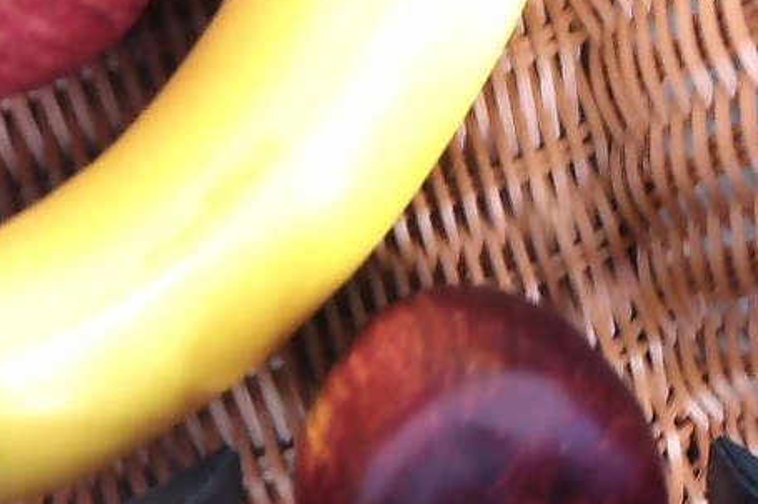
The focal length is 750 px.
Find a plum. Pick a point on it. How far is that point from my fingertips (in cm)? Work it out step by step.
Where the fingertips would meet: pixel (483, 463), depth ≈ 12.3 cm
Plum: pixel (485, 486), depth ≈ 10.0 cm
Ahead = object depth - fingertip depth = 10.0 - 12.3 = -2.3 cm
Right of the fingertips ≈ 0.0 cm
Down from the fingertips ≈ -0.3 cm
Straight-line distance = √(ahead² + right² + down²) = √((-2.3)² + 0.0² + (-0.3)²) = 2.3 cm
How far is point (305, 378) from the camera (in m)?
0.157
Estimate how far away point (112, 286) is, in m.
0.106
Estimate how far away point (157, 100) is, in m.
0.124
